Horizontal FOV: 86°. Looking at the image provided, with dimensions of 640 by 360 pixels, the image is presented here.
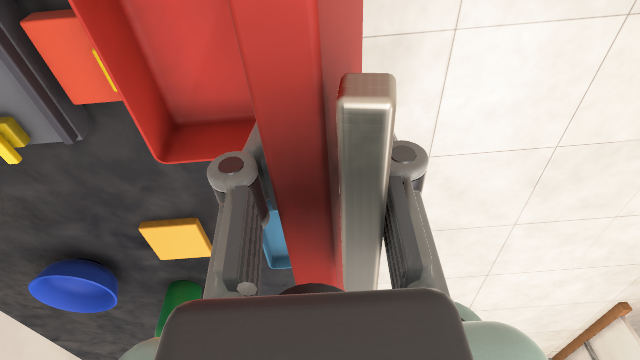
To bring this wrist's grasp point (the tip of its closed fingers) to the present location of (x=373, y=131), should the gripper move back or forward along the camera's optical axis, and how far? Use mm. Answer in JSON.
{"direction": "back", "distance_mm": 64}

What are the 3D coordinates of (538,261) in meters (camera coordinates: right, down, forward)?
(1.249, 0.466, 1.980)

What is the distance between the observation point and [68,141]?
0.305 metres

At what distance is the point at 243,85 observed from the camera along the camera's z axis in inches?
12.41

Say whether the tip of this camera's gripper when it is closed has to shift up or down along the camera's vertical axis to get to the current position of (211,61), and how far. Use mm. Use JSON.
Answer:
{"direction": "up", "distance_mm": 82}

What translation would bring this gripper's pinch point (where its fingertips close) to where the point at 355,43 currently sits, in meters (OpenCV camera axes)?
(0.017, -0.046, 0.032)

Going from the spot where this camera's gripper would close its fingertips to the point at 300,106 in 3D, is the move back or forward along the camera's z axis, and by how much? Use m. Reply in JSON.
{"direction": "back", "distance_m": 0.054}

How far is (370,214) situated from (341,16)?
0.198ft

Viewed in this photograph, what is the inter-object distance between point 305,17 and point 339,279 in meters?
0.117

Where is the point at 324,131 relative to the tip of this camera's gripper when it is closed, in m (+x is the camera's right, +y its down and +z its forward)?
(0.001, 0.008, -0.048)

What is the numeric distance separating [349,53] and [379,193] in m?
0.077

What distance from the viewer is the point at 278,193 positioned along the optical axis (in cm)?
10.5

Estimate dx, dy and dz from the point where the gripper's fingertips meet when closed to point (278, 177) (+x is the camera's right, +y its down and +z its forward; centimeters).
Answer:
(-1.2, 1.9, -3.5)

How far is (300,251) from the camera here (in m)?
0.127

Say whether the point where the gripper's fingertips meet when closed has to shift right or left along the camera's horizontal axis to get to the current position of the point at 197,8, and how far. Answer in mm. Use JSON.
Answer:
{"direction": "left", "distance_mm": 94}

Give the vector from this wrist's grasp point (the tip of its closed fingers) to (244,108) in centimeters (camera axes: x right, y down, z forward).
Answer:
(-7.2, -4.9, 19.8)

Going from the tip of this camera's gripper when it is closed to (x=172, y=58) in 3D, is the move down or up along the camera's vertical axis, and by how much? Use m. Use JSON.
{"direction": "up", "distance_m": 0.083}

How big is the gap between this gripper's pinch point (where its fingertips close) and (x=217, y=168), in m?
0.047

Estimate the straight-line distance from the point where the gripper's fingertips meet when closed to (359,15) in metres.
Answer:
0.086

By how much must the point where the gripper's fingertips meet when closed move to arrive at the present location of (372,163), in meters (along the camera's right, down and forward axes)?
(0.012, 0.016, -0.058)
